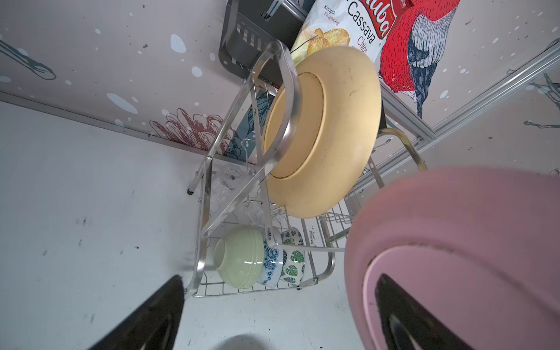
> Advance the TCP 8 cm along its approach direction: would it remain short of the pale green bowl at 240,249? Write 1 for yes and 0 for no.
1
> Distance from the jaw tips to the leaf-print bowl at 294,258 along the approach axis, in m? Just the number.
0.232
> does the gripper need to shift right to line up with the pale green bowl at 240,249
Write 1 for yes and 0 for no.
0
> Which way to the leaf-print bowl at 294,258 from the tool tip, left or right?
right
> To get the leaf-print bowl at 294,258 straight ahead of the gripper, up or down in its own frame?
down
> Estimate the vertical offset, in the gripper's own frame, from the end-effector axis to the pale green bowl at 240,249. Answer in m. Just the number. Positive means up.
-0.192
